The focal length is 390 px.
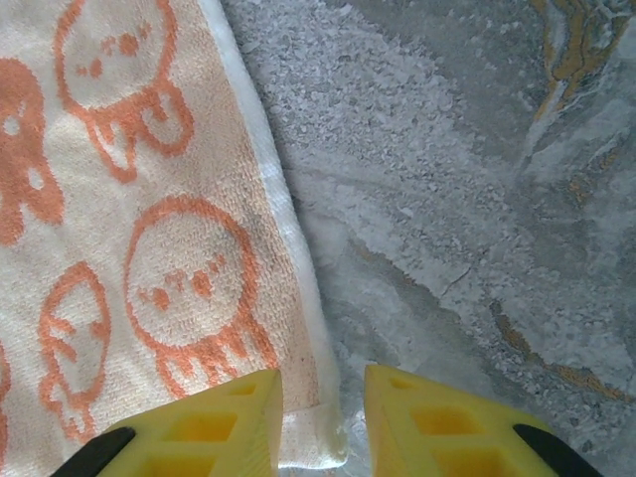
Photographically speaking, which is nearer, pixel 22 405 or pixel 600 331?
pixel 600 331

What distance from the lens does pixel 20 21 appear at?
5.37 inches

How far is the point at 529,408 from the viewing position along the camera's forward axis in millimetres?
101

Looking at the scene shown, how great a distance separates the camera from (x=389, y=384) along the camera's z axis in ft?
0.263

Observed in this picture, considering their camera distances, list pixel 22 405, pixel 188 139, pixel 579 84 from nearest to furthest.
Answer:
pixel 579 84 → pixel 188 139 → pixel 22 405

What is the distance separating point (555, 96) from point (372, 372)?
8.0 centimetres

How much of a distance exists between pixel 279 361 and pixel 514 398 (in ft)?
0.212

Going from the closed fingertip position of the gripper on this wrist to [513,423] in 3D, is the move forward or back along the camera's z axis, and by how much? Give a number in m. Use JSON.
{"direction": "back", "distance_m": 0.030}

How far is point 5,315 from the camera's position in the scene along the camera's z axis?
148mm

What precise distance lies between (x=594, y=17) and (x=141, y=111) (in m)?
0.128

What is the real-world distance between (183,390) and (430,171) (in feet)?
0.342

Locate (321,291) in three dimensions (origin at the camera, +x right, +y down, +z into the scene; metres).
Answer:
(0.001, 0.015, 0.114)

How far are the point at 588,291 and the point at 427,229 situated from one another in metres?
0.042

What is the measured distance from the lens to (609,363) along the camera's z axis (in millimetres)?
95

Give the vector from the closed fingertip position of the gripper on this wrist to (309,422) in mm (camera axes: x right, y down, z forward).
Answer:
(-4, 18, 18)

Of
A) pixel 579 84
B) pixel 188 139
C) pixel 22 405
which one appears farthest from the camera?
pixel 22 405

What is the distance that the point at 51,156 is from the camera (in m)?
0.137

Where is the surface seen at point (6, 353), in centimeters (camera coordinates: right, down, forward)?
(-12.2, 4.4, 14.9)

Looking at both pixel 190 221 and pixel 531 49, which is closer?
pixel 531 49

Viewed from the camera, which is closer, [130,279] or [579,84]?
[579,84]

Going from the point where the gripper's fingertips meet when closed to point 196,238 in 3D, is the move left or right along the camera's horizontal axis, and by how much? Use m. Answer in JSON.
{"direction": "left", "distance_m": 0.040}

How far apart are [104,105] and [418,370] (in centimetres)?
13.1

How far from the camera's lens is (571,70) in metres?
0.093

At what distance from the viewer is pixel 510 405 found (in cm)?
10.2

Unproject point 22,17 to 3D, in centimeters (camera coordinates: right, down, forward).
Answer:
(-10.5, -7.8, 13.6)

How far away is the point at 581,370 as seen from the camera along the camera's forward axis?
0.317ft

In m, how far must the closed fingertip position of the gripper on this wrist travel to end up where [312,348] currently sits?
0.018
